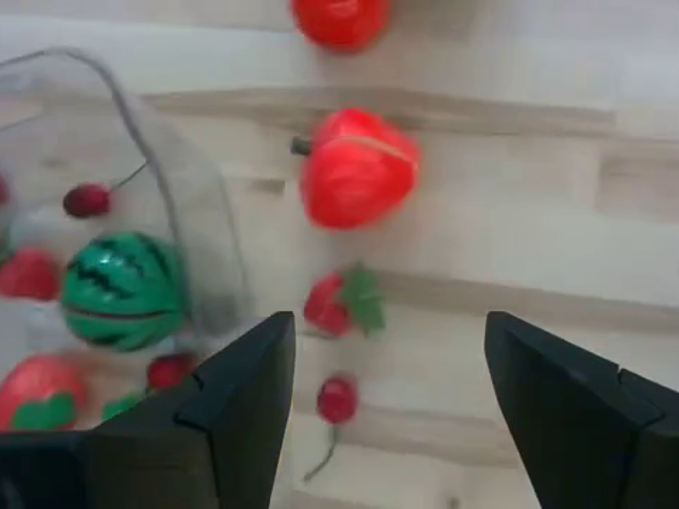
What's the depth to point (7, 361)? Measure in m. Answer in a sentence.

The distance between the lens and point (7, 361) is 0.300 metres.

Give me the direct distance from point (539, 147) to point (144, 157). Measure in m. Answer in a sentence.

Measured point to point, point (539, 147) and point (144, 157) are 0.234 metres apart.

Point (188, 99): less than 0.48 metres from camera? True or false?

true

